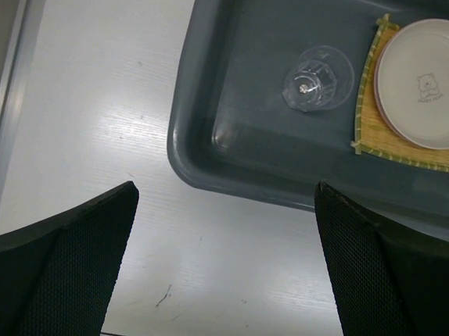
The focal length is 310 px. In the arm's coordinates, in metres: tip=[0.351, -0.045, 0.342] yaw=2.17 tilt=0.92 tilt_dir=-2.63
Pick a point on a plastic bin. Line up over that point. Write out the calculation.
Plastic bin: at (190, 109)
Spot straight below the gripper: (212, 171)
Error right in the image ≈ -0.025 m
Error up in the image ≈ 0.067 m
Image right, in the arm's axes = (cos(yaw), sin(yaw)) = (cos(2.17), sin(2.17)) = (-0.564, 0.826)
Image up, in the arm's axes = (-sin(yaw), cos(yaw)) = (-0.826, -0.564)
Move = error right × image right + error up × image up = -0.025 × (-0.564, 0.826) + 0.067 × (-0.826, -0.564) = (-0.041, -0.058) m
Target = tip + move = (0.351, -0.045) + (-0.041, -0.058) = (0.310, -0.103) m
Distance to move = √((-0.041)² + (-0.058)²) = 0.071 m
Lined up to begin with (within 0.02 m)? 0.071 ≥ 0.02, so no
